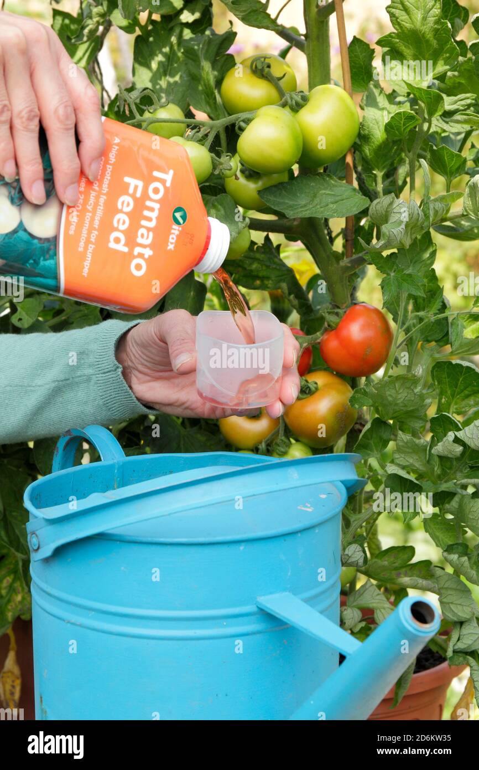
will need to grip the clear plastic measuring cup located at (238, 360), how wide is it
Measure in m. 0.066 m.
will need to grip the red tomato located at (358, 342), how wide is it
Measure in m. 0.059 m.
will need to grip the green tomato located at (327, 126), how wide is it
Measure in m. 0.063 m.
Estimate how far from the lens the green tomato located at (327, 126) is. Measure in m. 0.884 m.
Report the depth value at the terracotta plant pot located at (417, 692). Measure in m. 1.017 m.
Guess how far the red tomato located at (358, 342) is from the lens. Measure in m. 0.929 m.
